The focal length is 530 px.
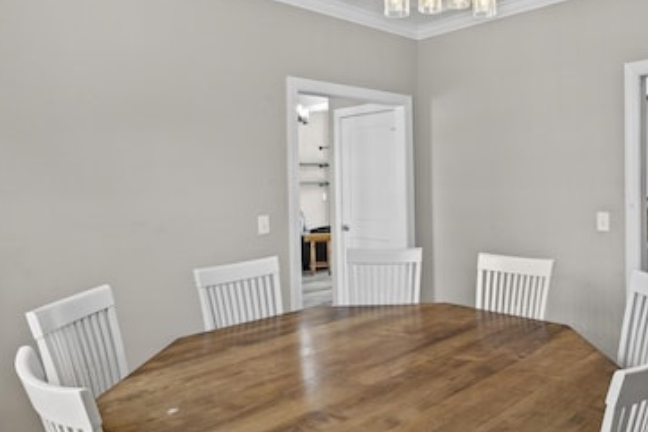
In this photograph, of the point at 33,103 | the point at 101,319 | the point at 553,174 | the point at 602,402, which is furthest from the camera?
the point at 553,174

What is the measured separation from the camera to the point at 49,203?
9.18 ft

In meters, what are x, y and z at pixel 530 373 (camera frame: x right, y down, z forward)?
(0.63, 0.48, 1.57)

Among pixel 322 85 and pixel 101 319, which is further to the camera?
pixel 322 85

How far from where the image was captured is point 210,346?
209cm

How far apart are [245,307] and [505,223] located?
80.2 inches

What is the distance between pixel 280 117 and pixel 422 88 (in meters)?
1.39

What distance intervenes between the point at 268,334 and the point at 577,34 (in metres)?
2.67

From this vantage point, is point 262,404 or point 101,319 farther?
point 101,319

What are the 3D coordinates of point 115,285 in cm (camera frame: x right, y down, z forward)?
(-104, 35, 301)

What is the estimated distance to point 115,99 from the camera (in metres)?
2.96

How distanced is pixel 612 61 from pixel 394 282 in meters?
1.93

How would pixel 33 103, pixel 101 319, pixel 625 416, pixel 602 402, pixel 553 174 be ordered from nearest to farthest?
pixel 625 416
pixel 602 402
pixel 101 319
pixel 33 103
pixel 553 174

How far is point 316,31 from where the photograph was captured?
12.1ft

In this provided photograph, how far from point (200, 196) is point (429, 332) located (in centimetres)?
172

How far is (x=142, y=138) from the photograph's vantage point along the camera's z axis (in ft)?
10.0

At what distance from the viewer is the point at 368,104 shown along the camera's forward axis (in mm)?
4516

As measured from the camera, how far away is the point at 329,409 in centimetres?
144

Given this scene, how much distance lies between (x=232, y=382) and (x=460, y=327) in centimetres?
93

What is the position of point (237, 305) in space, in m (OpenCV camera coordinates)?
(-0.38, 0.41, 2.64)

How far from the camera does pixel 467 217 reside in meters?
4.02

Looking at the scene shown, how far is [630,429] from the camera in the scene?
1.07m

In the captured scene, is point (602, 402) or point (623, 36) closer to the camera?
point (602, 402)
